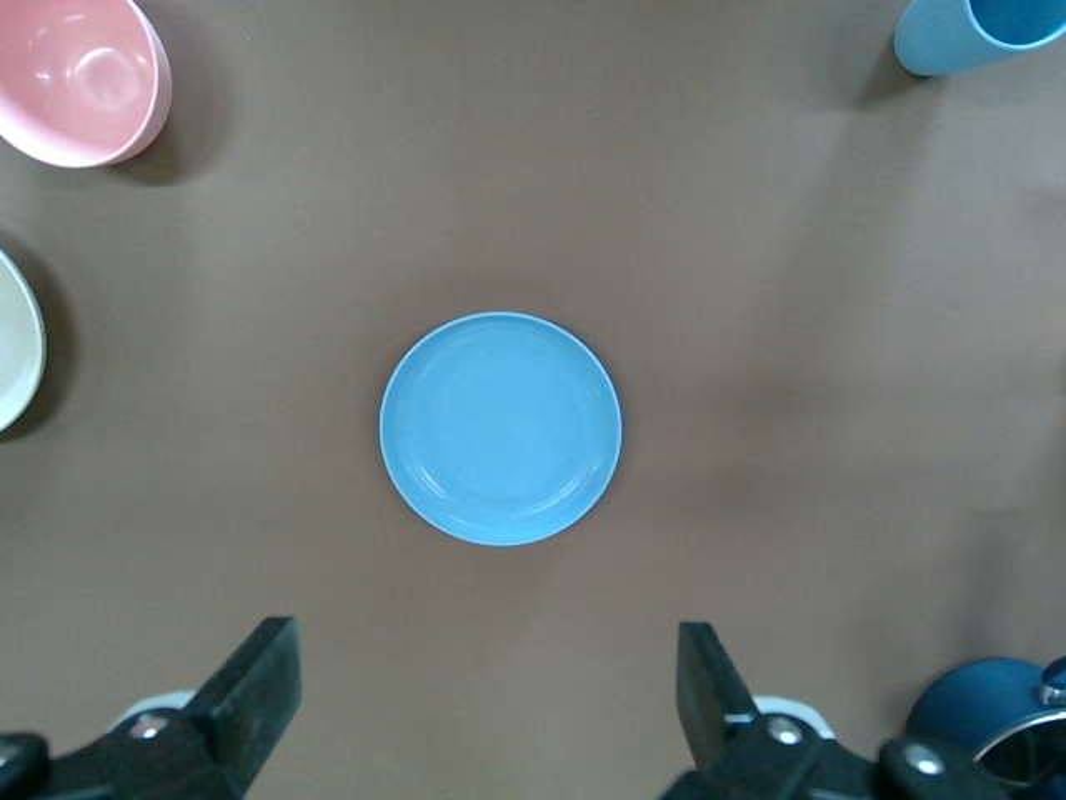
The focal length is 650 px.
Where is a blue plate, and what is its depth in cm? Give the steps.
Pixel: (502, 415)
Endpoints: (380, 429), (620, 429)
Span in pixels = 620 - 380 = 240 px
Real span ≈ 19.9 cm
Depth = focal length × real span / span in pixels = 650 × 19.9 / 240 = 53.9 cm
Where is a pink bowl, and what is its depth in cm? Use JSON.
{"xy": [84, 62], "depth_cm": 48.5}
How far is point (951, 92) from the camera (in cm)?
49.2
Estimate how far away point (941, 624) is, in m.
0.587
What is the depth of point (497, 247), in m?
0.521
